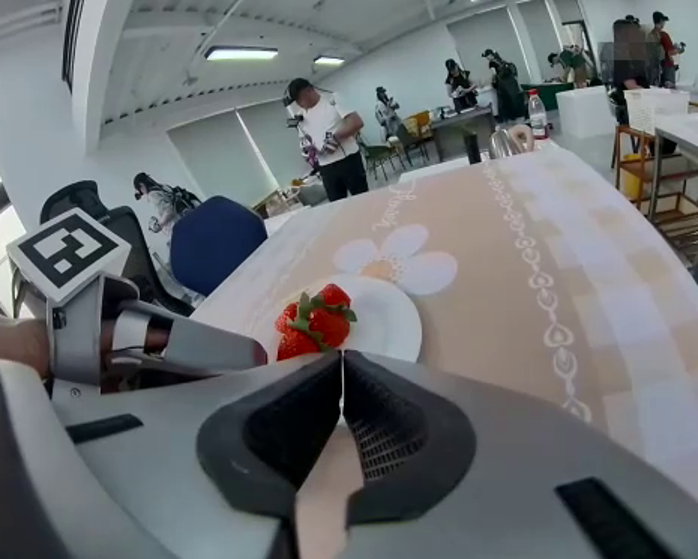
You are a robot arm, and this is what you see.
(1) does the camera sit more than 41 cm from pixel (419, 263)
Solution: Nope.
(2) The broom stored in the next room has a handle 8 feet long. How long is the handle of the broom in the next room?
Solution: 8 feet
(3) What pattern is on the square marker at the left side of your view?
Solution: black and white blocky squares
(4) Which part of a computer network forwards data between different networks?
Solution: a router
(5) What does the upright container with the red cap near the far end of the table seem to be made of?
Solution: clear plastic
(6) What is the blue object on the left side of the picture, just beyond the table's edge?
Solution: a chair
